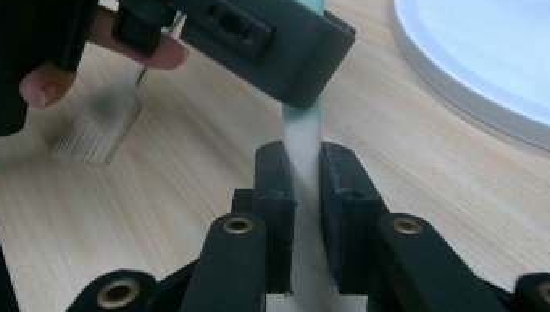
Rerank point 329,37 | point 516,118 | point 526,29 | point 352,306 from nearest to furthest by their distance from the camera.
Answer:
point 329,37 < point 352,306 < point 516,118 < point 526,29

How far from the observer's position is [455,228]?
133 mm

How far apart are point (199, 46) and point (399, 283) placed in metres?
0.072

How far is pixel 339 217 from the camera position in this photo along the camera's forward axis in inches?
2.88

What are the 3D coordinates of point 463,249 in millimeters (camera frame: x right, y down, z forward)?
(68, 34, 128)

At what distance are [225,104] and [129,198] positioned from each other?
0.066 meters

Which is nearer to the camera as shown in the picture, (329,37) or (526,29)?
(329,37)

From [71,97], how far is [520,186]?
0.756 feet

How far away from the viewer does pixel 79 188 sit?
16.4 centimetres

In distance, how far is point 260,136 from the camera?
0.169 metres

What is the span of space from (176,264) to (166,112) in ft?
0.277

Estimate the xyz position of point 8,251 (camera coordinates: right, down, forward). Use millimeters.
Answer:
(-114, 41, 148)

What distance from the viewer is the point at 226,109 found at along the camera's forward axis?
0.598 ft

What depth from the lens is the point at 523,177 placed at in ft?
0.466

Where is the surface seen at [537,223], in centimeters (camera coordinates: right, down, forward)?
(9.7, 2.5, 13.1)

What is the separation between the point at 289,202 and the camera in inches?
2.81

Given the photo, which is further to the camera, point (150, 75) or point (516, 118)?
point (150, 75)

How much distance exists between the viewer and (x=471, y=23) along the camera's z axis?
0.184 metres

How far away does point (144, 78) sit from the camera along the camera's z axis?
8.07 inches

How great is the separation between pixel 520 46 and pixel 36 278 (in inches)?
9.49

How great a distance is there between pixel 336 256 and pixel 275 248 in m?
0.013

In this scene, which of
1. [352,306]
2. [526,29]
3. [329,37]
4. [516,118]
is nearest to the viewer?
[329,37]

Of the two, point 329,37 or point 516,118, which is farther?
point 516,118
